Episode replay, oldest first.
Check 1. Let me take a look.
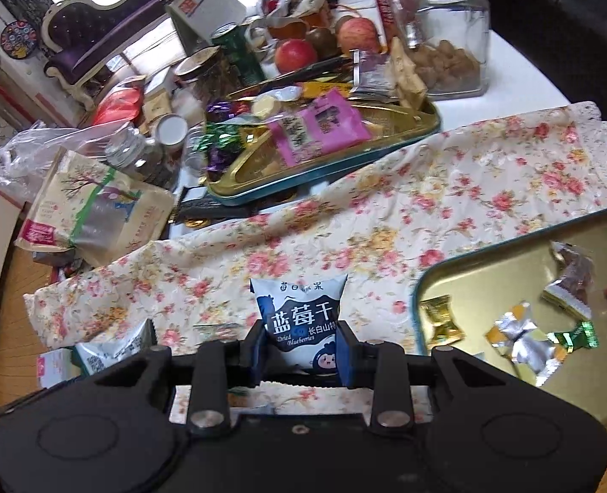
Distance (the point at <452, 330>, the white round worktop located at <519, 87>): 39cm
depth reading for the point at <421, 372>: 8cm
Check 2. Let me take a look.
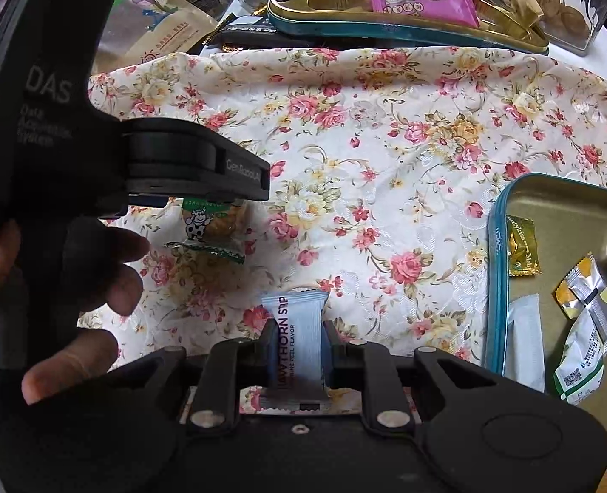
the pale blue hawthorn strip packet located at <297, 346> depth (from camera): 12cm
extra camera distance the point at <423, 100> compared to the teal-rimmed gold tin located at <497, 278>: 7cm
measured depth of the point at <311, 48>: 23cm
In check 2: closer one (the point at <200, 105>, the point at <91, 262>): the point at <91, 262>
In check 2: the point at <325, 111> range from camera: 26cm
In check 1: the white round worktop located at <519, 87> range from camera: 35cm
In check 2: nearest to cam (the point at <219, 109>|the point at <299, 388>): the point at <299, 388>
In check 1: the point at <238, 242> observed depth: 36cm
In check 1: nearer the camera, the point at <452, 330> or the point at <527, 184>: the point at <452, 330>
